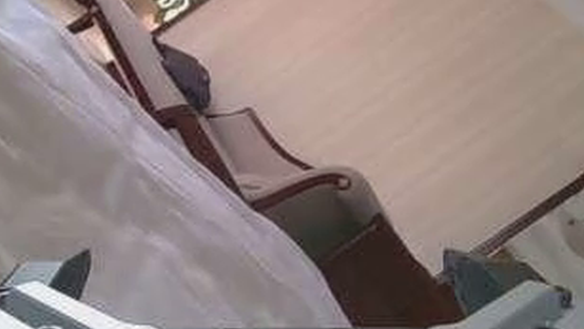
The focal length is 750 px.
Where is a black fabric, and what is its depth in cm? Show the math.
Location: (185, 69)
Endpoints: (167, 43), (210, 104)
Size in pixels = sqrt((210 - 167)^2 + (104 - 43)^2) = 75 px
Actual size ≈ 42.1 cm
Distance from the camera = focal length * actual size / size in pixels = 750 * 42.1 / 75 = 421.0 cm
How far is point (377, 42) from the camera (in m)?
4.24
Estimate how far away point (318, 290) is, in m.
1.47
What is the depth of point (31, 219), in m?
0.50
